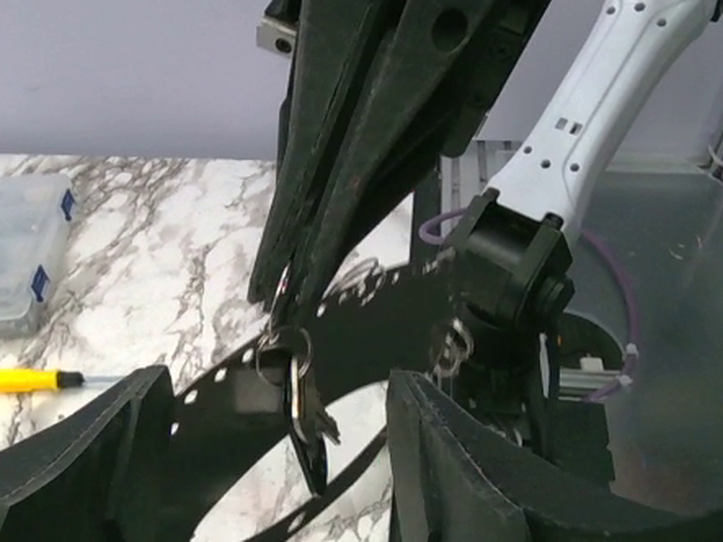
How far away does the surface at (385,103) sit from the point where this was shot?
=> 15.5 centimetres
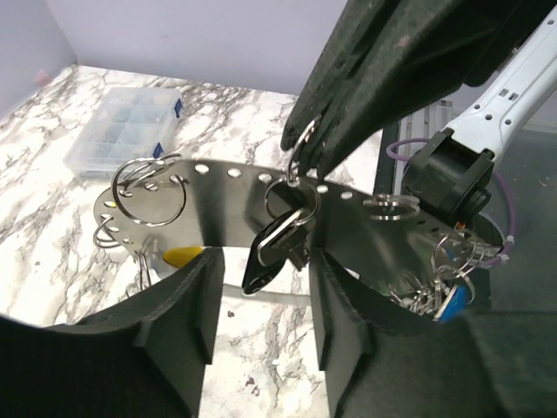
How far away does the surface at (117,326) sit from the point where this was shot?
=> 6.9 centimetres
